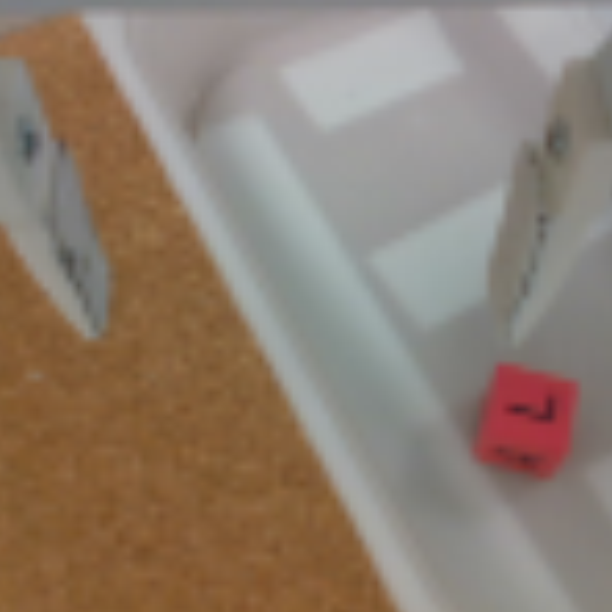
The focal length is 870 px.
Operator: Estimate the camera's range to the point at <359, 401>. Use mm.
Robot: approximately 408 millimetres
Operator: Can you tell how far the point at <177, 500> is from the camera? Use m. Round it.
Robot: approximately 0.39 metres
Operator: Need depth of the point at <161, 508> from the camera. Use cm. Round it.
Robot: approximately 39 centimetres
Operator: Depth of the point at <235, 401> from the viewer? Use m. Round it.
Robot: approximately 0.41 metres
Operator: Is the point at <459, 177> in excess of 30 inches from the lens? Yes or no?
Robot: no
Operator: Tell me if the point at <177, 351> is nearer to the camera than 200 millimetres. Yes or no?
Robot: no
